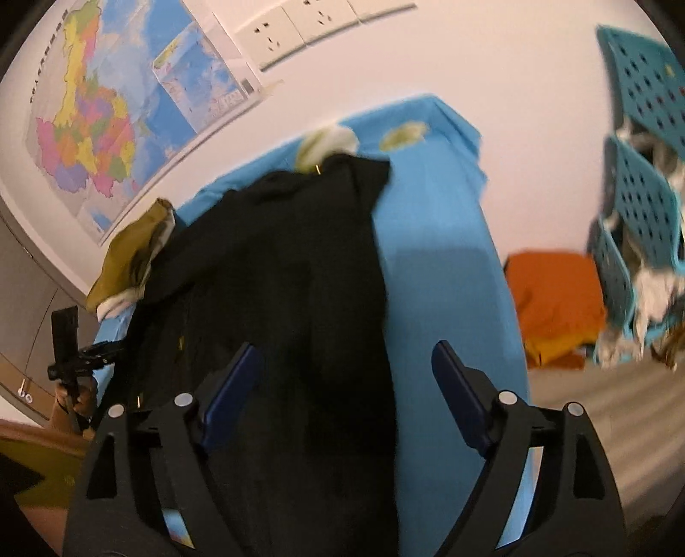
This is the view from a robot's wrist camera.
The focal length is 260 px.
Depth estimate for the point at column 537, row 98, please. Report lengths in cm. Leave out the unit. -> 25.9
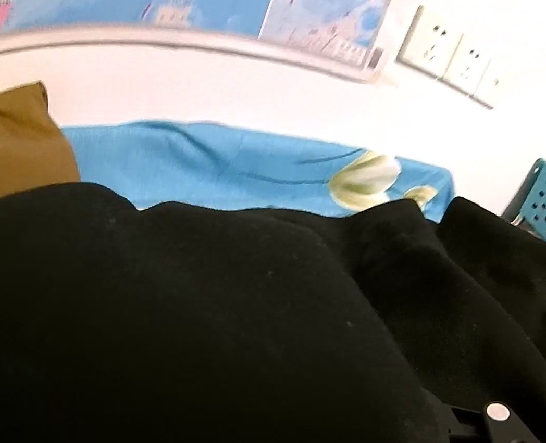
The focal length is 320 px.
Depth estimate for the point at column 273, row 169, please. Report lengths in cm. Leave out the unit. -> 38.0
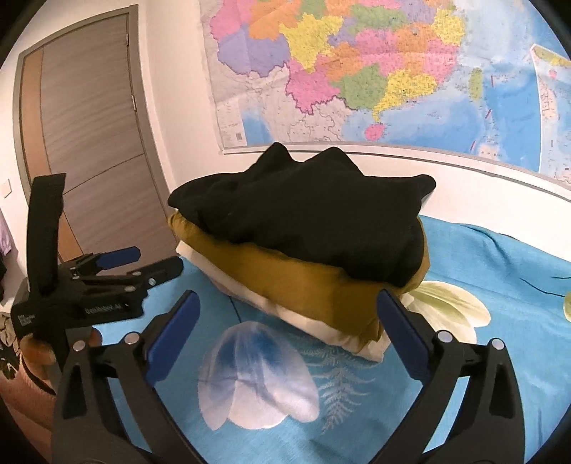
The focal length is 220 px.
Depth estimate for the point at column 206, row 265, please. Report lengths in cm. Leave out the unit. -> 29.2
